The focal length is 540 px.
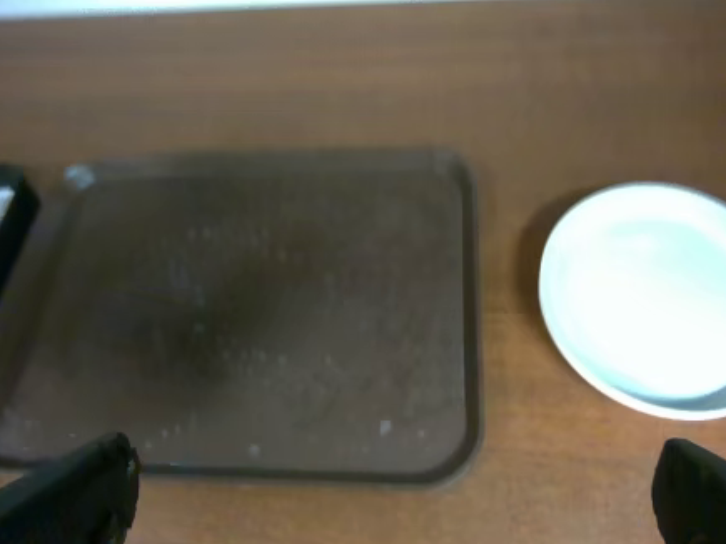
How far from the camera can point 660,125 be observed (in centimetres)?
50.0

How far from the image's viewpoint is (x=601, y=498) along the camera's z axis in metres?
0.351

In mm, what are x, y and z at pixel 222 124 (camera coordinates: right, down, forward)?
(-148, -157, 580)

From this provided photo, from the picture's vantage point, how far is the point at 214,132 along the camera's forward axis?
0.576 metres

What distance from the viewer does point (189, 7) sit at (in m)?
0.692

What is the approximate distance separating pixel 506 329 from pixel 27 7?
0.733 m

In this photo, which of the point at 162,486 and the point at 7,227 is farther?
the point at 7,227

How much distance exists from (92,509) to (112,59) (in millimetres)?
697

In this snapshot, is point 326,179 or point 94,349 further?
point 326,179

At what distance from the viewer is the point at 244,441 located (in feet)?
1.329

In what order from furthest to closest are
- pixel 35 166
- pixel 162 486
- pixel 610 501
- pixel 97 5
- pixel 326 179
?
1. pixel 97 5
2. pixel 35 166
3. pixel 326 179
4. pixel 162 486
5. pixel 610 501

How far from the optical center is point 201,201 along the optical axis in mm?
527

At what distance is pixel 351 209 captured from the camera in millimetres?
498

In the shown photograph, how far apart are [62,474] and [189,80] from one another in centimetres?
61.9

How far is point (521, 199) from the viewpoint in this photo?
47.9 centimetres

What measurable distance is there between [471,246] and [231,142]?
10.86 inches

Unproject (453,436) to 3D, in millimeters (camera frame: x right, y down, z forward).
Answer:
(65, 117, 385)

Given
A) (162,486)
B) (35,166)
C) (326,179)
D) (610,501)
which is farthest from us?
(35,166)

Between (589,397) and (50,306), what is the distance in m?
0.455

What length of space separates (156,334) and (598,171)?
414 millimetres

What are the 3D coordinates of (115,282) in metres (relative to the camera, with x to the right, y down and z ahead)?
(-0.219, 0.009, 0.492)

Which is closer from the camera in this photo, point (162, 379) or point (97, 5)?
point (162, 379)

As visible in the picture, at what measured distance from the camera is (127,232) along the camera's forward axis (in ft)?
1.705
